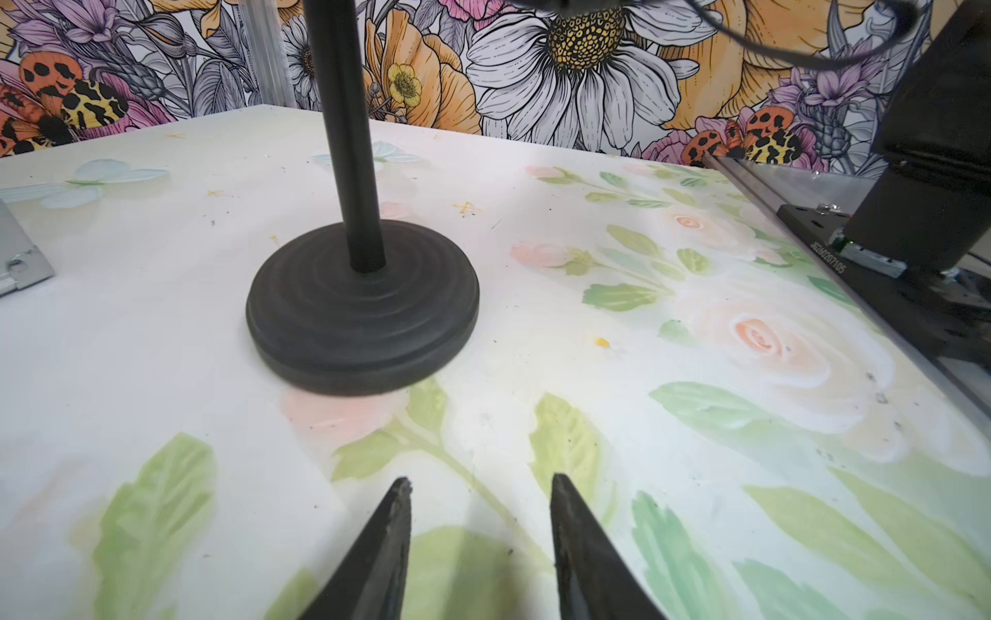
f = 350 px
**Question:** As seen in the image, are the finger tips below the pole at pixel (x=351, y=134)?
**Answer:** Yes.

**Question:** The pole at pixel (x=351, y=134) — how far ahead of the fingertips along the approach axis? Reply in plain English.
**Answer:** Depth-wise, along the approach, the pole at pixel (x=351, y=134) lies in front of the fingers by 96 mm.

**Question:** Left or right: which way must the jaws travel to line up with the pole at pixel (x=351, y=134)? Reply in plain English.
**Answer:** To center on the pole at pixel (x=351, y=134), the arm must translate left.

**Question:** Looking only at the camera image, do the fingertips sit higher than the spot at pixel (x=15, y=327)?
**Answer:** No.

